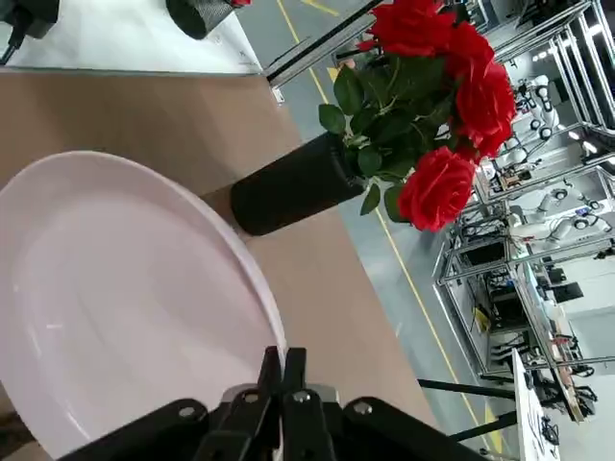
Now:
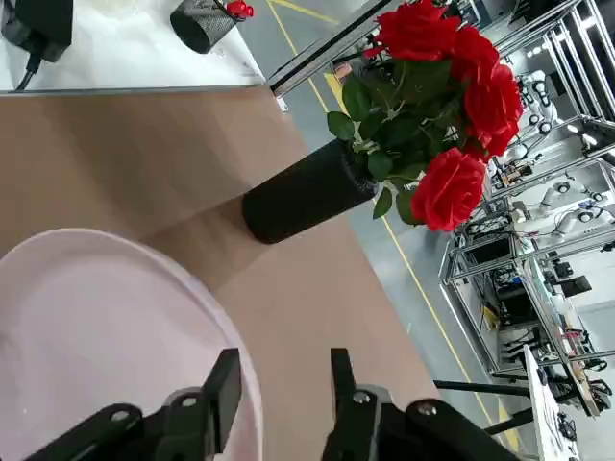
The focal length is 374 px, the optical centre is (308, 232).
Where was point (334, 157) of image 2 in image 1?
[324, 151]
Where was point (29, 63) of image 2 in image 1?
[11, 38]
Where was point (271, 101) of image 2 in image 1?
[267, 91]
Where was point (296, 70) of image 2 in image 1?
[293, 61]
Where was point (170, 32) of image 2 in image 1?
[166, 15]
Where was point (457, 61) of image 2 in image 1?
[451, 59]
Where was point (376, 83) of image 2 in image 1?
[370, 77]
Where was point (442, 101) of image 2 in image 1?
[435, 98]
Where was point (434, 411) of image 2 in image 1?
[370, 410]
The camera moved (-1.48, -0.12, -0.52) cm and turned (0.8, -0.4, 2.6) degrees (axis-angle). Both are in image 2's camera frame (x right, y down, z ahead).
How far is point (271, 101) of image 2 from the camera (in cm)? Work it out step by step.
In image 1: (267, 91)
Lens distortion: small
Without the rotation = (267, 91) rotated by (-0.8, 0.4, -2.6) degrees = (264, 99)
Shift in x = 264 − 271 = -7 px, too small to triangulate
Depth ≈ 77.2 cm
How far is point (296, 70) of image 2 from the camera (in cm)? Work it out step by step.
In image 1: (293, 61)
Lens distortion: small
Without the rotation = (293, 61) rotated by (-0.8, 0.4, -2.6) degrees = (288, 68)
Shift in x = 288 − 296 = -8 px, too small to triangulate
Depth ≈ 73.8 cm
